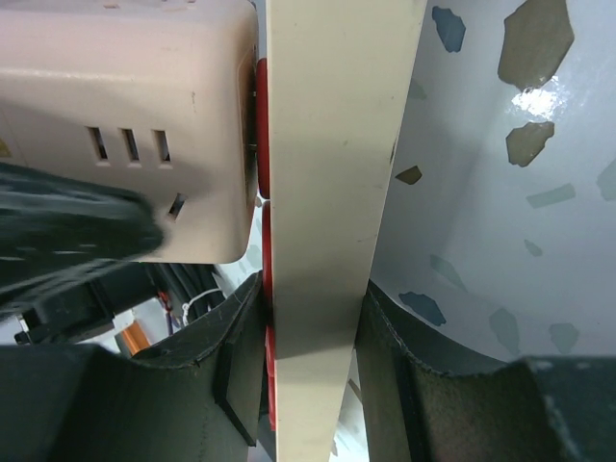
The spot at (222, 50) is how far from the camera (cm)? about 7 cm
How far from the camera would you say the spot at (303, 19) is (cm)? about 7 cm
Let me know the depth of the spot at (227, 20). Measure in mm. about 73 mm
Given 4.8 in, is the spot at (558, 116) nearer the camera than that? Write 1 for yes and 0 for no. 1
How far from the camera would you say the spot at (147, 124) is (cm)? about 7 cm
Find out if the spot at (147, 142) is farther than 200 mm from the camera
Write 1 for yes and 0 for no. 0
